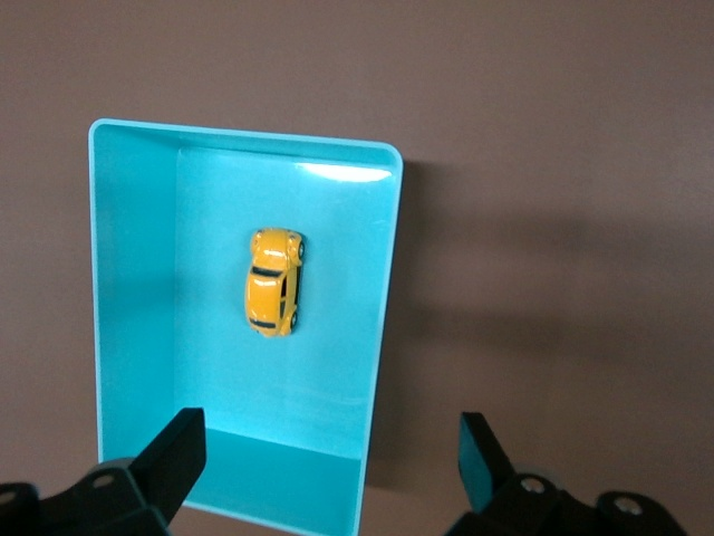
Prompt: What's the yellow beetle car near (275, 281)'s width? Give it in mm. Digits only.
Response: 48

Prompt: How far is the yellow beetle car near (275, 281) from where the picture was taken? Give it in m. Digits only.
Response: 0.392

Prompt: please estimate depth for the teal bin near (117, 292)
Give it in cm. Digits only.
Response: 38.1

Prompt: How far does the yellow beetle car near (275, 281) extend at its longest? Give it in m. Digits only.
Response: 0.104

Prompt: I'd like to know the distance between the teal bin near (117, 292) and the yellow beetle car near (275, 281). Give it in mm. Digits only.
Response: 139

